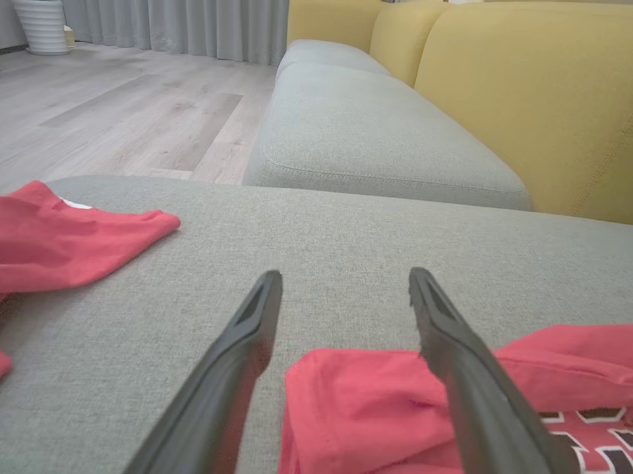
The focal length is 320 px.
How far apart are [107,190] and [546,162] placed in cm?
75.7

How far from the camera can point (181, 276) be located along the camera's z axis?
25.0cm

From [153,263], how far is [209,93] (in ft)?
7.443

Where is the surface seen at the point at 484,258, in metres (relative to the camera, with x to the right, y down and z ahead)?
(0.164, 0.021, 0.301)

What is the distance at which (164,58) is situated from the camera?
3030 mm

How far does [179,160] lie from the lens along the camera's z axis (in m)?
1.318

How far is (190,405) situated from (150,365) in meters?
0.153

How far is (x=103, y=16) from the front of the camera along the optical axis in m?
3.165

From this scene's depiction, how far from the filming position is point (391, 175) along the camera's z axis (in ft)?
1.868

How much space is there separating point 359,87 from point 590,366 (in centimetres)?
100.8

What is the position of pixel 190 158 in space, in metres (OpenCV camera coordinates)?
(-0.503, -0.315, 1.341)

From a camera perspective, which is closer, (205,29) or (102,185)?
(102,185)

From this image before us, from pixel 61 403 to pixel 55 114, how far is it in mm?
1866

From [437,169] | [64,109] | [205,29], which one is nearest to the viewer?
[437,169]

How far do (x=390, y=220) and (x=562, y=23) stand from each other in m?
0.691

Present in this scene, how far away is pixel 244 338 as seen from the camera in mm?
77

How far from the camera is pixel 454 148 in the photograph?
2.171 feet

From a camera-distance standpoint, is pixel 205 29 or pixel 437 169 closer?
pixel 437 169

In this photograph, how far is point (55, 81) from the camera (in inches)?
78.81

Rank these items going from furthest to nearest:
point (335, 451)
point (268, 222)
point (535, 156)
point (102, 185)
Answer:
point (535, 156), point (102, 185), point (268, 222), point (335, 451)

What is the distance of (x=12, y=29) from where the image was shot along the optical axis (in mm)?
2481

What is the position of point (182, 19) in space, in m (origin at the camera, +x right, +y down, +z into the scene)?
(-1.275, -2.090, 3.206)

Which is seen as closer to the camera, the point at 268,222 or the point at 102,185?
the point at 268,222
